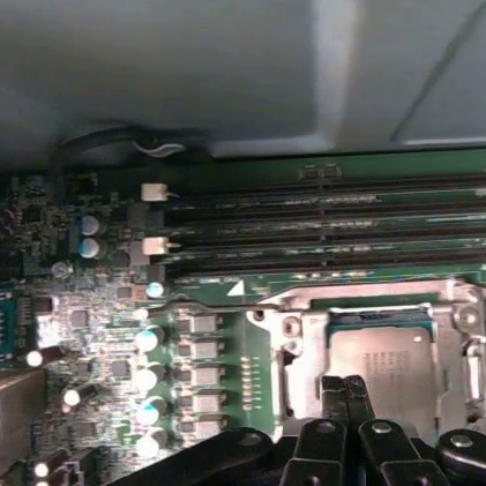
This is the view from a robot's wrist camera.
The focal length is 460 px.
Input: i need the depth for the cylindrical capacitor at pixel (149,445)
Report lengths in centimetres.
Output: 17.8 cm
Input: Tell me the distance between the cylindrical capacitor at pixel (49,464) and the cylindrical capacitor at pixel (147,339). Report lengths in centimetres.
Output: 6.0 cm
